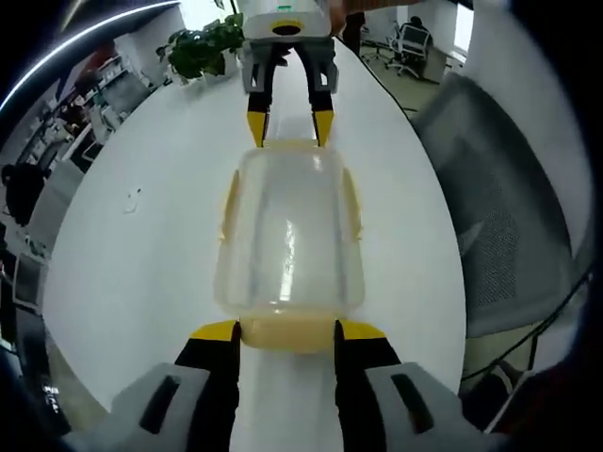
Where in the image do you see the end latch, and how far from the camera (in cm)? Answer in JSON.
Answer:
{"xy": [287, 337], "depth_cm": 11.0}

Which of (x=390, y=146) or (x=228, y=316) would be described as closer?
(x=228, y=316)

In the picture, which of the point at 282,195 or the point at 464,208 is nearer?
the point at 282,195

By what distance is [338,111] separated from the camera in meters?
0.375

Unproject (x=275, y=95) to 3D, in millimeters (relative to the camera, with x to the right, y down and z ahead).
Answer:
(-61, -352, 441)

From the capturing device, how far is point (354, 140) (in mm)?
325

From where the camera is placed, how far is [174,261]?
0.835 feet

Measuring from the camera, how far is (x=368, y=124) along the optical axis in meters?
0.346

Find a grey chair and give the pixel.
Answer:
[509,217]

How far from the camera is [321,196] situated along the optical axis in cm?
19.2

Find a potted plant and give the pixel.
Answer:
(203, 47)

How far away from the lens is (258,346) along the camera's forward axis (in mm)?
108

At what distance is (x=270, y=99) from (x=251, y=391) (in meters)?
0.332

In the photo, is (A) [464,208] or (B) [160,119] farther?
(B) [160,119]

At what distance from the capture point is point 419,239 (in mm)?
231

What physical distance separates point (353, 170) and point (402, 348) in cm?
25.7

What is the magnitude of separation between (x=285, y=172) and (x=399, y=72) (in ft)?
12.291

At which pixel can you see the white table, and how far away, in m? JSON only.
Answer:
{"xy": [141, 245], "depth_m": 0.275}

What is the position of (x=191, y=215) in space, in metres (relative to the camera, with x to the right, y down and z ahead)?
(-0.171, -0.021, 0.288)

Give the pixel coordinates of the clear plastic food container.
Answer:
[287, 235]

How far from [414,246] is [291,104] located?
402mm

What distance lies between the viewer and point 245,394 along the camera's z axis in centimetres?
16.8
